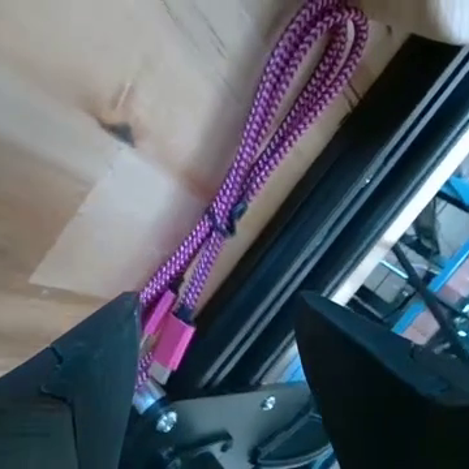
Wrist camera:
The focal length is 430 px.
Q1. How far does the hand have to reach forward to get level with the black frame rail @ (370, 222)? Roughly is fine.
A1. 0.10 m

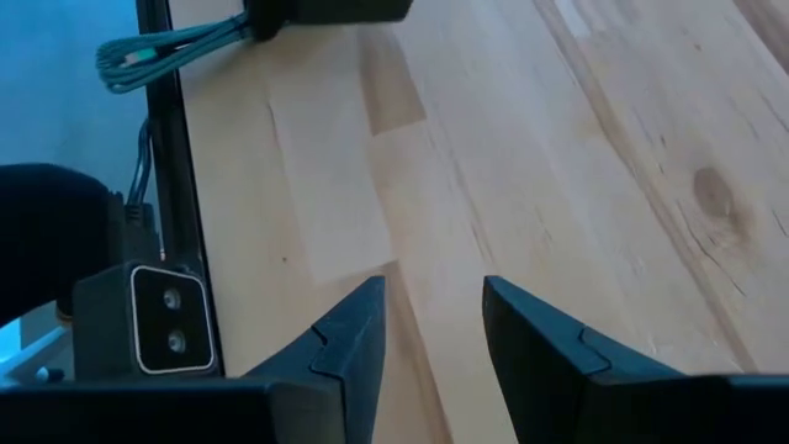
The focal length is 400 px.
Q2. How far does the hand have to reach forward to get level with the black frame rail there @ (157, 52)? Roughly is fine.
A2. 0.16 m

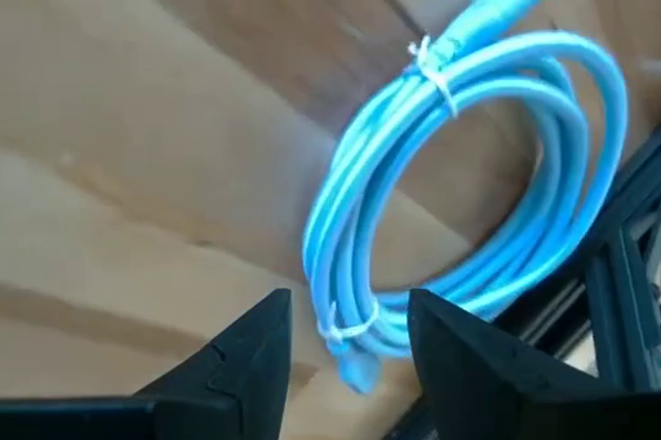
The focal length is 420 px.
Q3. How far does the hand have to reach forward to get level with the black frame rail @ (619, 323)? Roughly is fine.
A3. 0.09 m

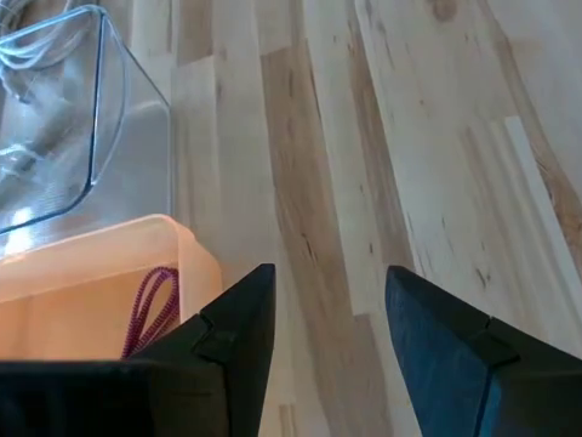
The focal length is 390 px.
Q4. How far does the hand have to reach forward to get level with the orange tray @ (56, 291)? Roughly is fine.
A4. 0.19 m

